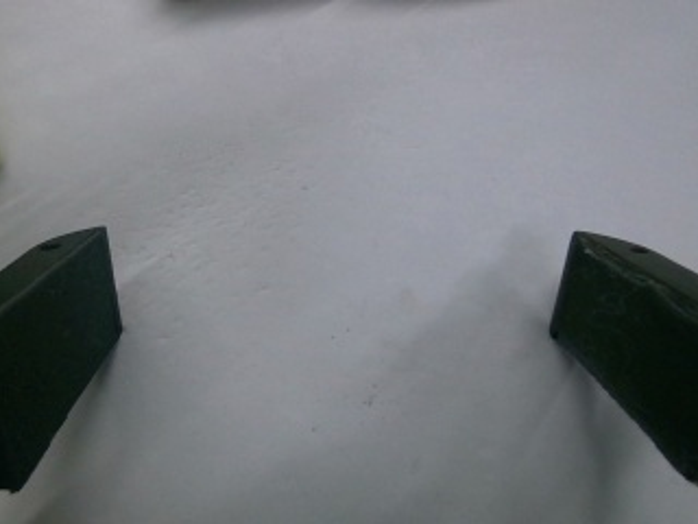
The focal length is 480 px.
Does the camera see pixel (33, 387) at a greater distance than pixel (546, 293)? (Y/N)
N
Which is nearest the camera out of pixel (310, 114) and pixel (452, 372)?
pixel (452, 372)
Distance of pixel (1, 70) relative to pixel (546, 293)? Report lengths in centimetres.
15.0 centimetres
